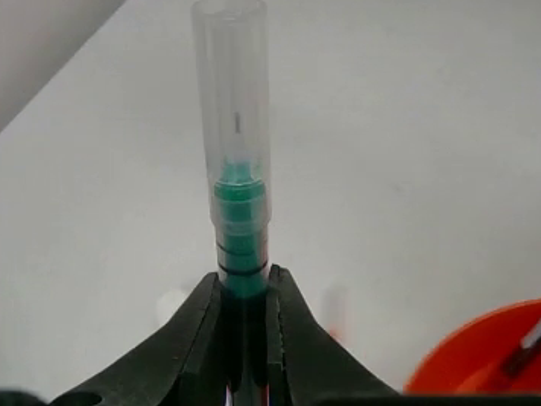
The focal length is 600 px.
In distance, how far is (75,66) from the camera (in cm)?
62.4

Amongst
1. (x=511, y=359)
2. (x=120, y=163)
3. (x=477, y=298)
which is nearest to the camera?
(x=511, y=359)

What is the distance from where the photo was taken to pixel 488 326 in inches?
10.07

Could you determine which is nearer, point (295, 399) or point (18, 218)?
point (295, 399)

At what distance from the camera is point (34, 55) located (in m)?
0.650

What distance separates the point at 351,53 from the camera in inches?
19.07

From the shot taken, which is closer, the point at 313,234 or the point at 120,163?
the point at 313,234

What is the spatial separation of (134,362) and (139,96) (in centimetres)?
49.9

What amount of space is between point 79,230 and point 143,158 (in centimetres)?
8.1

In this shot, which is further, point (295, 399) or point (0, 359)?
point (0, 359)

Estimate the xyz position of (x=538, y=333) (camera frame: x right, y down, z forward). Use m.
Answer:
(0.111, 0.054, 0.246)

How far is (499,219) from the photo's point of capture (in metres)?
0.371

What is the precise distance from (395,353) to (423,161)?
0.134 metres

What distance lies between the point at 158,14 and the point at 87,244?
256 millimetres

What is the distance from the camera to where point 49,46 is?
656 mm

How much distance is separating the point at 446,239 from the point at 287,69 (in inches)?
8.18

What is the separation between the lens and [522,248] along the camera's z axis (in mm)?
357

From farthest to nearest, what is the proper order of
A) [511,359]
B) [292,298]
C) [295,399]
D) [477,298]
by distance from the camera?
[477,298] > [511,359] > [292,298] > [295,399]

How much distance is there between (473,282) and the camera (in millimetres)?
359

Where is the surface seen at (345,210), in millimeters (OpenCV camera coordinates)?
(52, 5, 416)

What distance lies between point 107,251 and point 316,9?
0.273 m

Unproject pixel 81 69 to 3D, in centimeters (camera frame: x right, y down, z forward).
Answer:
(-19.5, -13.7, 61.7)

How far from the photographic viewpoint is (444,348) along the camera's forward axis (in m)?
0.255
